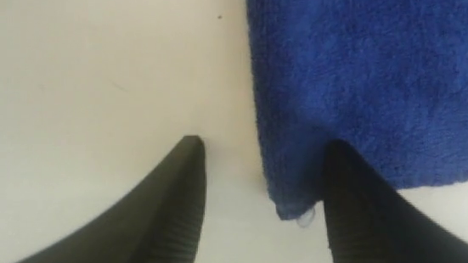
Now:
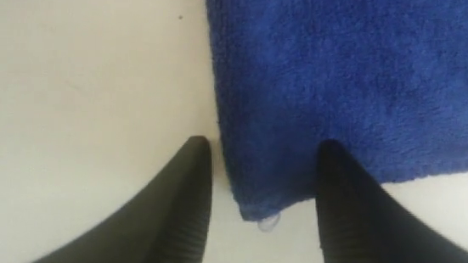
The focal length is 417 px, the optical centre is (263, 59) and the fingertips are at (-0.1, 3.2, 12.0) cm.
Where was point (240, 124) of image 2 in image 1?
[280, 124]
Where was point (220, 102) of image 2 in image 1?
[259, 103]
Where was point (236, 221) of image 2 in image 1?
[273, 219]
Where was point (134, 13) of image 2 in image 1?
[174, 13]
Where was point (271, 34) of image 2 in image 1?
[311, 33]
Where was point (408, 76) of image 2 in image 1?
[452, 78]
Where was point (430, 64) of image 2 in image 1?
out of view
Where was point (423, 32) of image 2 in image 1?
out of view
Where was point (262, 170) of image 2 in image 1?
[300, 170]
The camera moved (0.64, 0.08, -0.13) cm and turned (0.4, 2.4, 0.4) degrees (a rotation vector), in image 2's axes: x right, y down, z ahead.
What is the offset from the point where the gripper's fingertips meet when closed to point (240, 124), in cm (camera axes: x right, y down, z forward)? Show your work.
Same point in image 1: (280, 124)
Lens distortion: small
Without the rotation = (280, 124) rotated by (-0.4, -2.4, -0.4) degrees = (263, 127)
Disparity in x = 263 − 240 = 23 px
Pixels from centre = 263 − 263 = 0 px
Depth = (focal length × move right − pixels from centre × move ahead) ÷ disparity = (417 × 0.64 − 0 × (-0.13)) ÷ 23 = (266.88 − 0) ÷ 23 = 266.88 ÷ 23 = 11.6 cm
Right of the camera = (x − centre x) × depth ÷ focal length = (240 − 263) × 11.6 ÷ 417 = -0.6 cm
Down from the camera = (y − centre y) × depth ÷ focal length = (124 − 59) × 11.6 ÷ 417 = 1.8 cm
Offset = (right, down, depth) − fingertips = (-0.6, 1.8, 11.6) − (-0.1, 3.2, 12.0) = (-0.5, -1.4, -0.4) cm
Between the fingers? maybe
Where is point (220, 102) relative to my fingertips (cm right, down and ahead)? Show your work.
Same point in image 1: (259, 103)
Lens distortion: small
Without the rotation = (259, 103) rotated by (-0.4, -2.4, -0.4) degrees = (242, 106)
Disparity in x = 242 − 220 = 22 px
Pixels from centre = 242 − 263 = -21 px
Depth = (focal length × move right − pixels from centre × move ahead) ÷ disparity = (417 × 0.64 − (-21) × (-0.13)) ÷ 22 = (266.88 − 2.73) ÷ 22 = 264.15 ÷ 22 = 12.0 cm
Right of the camera = (x − centre x) × depth ÷ focal length = (220 − 263) × 12.0 ÷ 417 = -1.2 cm
Down from the camera = (y − centre y) × depth ÷ focal length = (102 − 59) × 12.0 ÷ 417 = 1.2 cm
Offset = (right, down, depth) − fingertips = (-1.2, 1.2, 12.0) − (-0.1, 3.2, 12.0) = (-1.1, -2.0, 0.0) cm
Between the fingers? maybe
